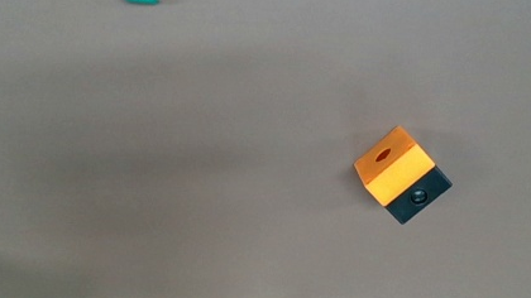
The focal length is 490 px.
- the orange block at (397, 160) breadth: 0.071m
